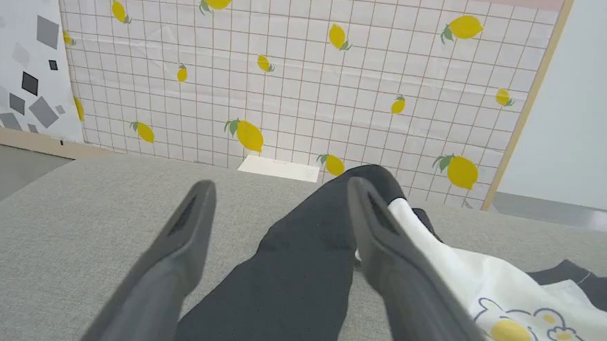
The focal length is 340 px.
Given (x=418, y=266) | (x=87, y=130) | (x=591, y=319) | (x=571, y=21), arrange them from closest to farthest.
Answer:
(x=418, y=266) → (x=591, y=319) → (x=571, y=21) → (x=87, y=130)

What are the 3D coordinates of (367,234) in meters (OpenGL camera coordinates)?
(0.018, -0.018, -0.100)

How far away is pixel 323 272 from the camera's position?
30.4cm

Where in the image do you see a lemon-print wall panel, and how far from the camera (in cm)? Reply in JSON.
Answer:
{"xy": [305, 68], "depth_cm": 88.0}

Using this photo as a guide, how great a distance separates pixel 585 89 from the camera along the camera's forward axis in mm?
971

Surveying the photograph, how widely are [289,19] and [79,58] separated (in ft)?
2.095

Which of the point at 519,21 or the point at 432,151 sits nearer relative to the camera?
the point at 519,21

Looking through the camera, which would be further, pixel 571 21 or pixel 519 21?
pixel 571 21

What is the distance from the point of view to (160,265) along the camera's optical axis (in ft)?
0.245

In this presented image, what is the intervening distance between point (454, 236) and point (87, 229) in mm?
391

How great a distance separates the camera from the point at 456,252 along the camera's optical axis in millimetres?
285

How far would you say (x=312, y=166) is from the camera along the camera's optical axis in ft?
3.285

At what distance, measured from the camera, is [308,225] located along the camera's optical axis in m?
0.339

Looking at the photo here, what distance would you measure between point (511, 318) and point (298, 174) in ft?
2.361

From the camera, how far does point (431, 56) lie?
0.833m

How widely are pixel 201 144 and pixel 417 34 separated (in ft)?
2.158

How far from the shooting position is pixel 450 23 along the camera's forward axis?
79.8cm

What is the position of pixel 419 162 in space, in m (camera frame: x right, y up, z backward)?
(0.307, 0.022, -0.954)
